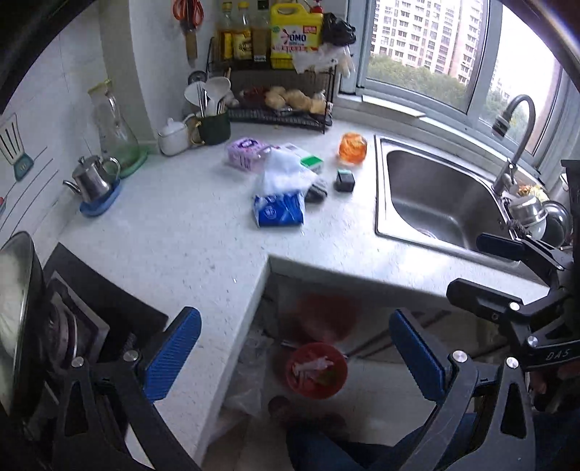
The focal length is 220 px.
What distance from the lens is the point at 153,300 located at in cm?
26.5

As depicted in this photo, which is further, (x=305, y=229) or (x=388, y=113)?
(x=388, y=113)

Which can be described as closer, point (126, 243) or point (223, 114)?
point (126, 243)

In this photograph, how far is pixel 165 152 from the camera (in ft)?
1.562

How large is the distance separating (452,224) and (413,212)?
169 mm

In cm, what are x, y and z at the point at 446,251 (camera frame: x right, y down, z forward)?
(27.5, 1.5, 33.0)

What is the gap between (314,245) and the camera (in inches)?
13.12

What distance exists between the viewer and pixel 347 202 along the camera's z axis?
0.394 m

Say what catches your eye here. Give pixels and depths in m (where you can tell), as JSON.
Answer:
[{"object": "blue tissue pack", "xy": [278, 209], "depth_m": 0.346}, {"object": "tap", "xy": [531, 128]}, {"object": "red trash bin", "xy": [316, 370], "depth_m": 0.798}, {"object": "kettle", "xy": [95, 181]}, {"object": "steel sink", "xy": [435, 203], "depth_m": 0.648}, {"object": "orange cup", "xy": [352, 148], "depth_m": 0.436}]

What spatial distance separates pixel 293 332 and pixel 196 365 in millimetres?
521

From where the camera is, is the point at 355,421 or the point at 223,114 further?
the point at 355,421

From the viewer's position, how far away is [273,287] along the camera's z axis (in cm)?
42.8

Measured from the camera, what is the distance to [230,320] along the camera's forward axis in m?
0.260

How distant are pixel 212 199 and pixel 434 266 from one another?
1.345ft

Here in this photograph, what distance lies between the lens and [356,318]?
1.620ft

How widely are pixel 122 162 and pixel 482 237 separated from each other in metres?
0.713

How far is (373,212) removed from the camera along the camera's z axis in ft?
1.248

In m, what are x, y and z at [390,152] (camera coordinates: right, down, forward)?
(0.279, -0.260, 0.551)
